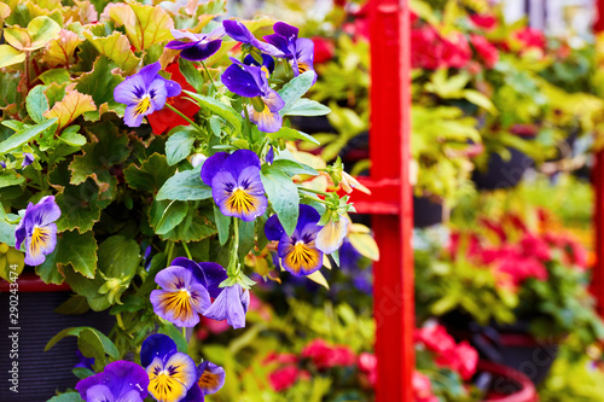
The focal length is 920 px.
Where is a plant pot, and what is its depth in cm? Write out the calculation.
Pixel: (506, 345)
Edge pixels: (442, 319), (552, 363)
Size in pixels = √((552 − 442)² + (363 − 319)²) = 118 px
True size ≈ 18.9 cm
Depth = focal length × true size / size in pixels = 920 × 18.9 / 118 = 147.4 cm
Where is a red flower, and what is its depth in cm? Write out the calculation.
Pixel: (178, 103)
Edge pixels: (162, 133), (184, 76)
Size in pixels = √((184 − 162)² + (133 − 76)²) = 61 px
True size ≈ 4.1 cm
Depth = focal length × true size / size in pixels = 920 × 4.1 / 61 = 61.8 cm
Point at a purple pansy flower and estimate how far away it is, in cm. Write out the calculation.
Pixel: (256, 92)
Edge pixels: (231, 58), (279, 128)
Size in pixels = √((279 − 231)² + (128 − 58)²) = 85 px
True size ≈ 5.4 cm
Depth = focal length × true size / size in pixels = 920 × 5.4 / 85 = 58.4 cm
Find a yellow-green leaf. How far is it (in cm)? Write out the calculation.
Pixel: (115, 50)
Edge pixels: (83, 31), (138, 64)
Size in pixels = √((138 − 83)² + (64 − 31)²) = 64 px
True size ≈ 4.3 cm
Depth = focal length × true size / size in pixels = 920 × 4.3 / 64 = 61.8 cm
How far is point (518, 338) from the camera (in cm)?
146.9
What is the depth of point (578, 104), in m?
1.450
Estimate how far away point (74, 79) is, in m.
0.618
